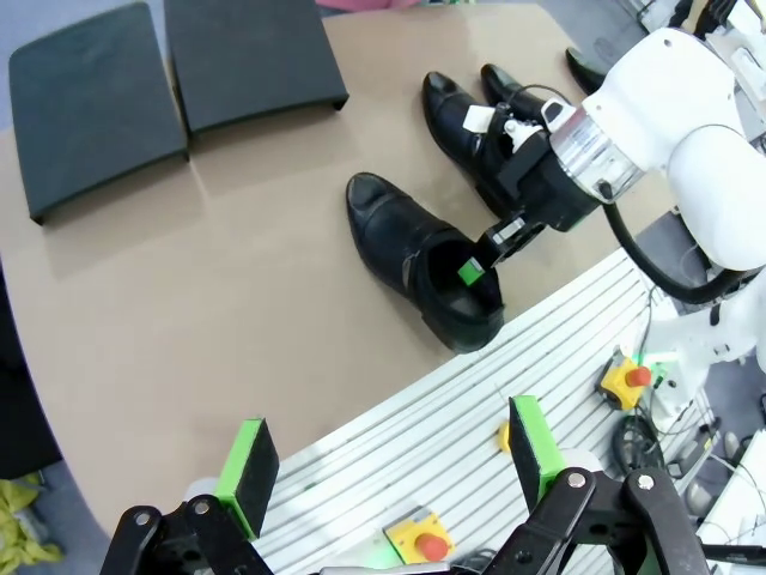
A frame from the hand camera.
**Looking at the held shoe, how wide is it?
[a] 194 mm
[b] 53 mm
[c] 373 mm
[d] 101 mm**
d

**what's the real distance the stand at (90, 101) to the held shoe at (419, 256)
[a] 247 mm
[b] 442 mm**
b

**Give me the range from the camera to the stand.
[a] 404 mm
[b] 270 mm**
a

**For this image, determine the depth of the held shoe.
[a] 750 mm
[b] 458 mm**
b

